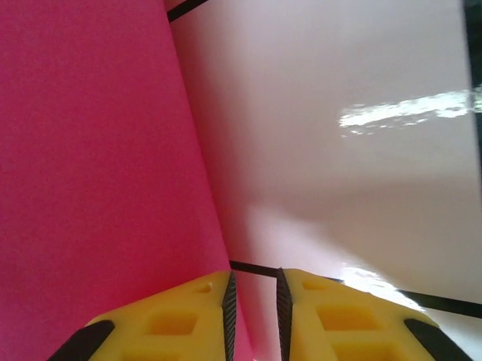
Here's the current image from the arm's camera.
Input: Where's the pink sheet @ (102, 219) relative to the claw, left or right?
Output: Left
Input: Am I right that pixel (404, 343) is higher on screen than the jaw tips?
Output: No
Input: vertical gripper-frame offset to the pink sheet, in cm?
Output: 2.1cm up
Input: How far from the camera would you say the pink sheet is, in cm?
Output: 8.6cm
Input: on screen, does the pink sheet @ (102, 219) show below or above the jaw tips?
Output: Above
